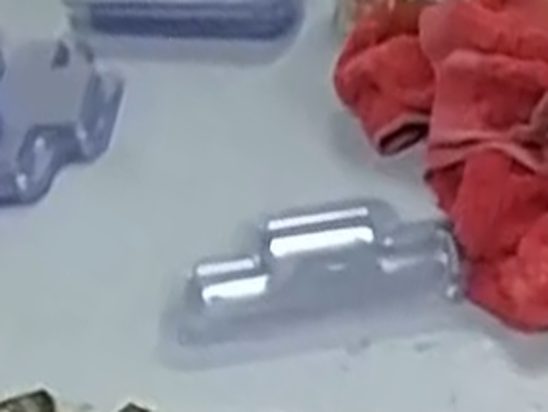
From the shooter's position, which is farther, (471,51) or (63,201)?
(63,201)

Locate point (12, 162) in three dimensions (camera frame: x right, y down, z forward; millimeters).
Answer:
(-135, -23, 724)

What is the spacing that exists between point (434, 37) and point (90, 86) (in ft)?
0.662

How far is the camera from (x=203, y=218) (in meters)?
0.670

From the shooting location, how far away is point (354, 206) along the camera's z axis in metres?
0.652

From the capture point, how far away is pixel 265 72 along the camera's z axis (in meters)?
0.748

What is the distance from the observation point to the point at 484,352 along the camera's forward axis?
582mm

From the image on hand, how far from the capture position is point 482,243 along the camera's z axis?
0.590 meters

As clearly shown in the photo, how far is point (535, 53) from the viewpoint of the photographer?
0.616 metres

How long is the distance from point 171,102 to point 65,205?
3.44 inches

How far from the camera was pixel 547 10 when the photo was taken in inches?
28.02

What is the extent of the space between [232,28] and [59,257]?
0.182m

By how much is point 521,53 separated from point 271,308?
0.161 meters

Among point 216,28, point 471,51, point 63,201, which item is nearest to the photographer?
point 471,51

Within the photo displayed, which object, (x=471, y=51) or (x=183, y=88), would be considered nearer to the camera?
(x=471, y=51)

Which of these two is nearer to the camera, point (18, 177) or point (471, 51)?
point (471, 51)

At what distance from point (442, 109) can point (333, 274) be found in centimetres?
8.9

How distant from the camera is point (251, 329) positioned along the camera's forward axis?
602 millimetres

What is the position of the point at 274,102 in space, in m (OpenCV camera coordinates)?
(0.001, -0.055, 0.727)

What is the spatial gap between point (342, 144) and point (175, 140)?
91 millimetres

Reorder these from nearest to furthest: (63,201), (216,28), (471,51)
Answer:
(471,51)
(63,201)
(216,28)

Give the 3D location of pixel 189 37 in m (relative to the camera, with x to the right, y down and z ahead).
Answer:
(-0.048, -0.096, 0.782)

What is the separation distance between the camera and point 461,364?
580mm
